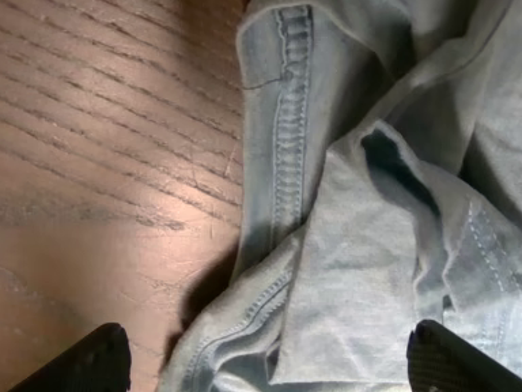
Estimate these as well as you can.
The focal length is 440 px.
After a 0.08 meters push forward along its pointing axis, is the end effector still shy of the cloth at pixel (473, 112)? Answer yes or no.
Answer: no
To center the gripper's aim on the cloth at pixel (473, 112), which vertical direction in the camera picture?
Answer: up
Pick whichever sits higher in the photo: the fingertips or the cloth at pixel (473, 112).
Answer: the cloth at pixel (473, 112)
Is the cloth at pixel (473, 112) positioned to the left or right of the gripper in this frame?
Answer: right
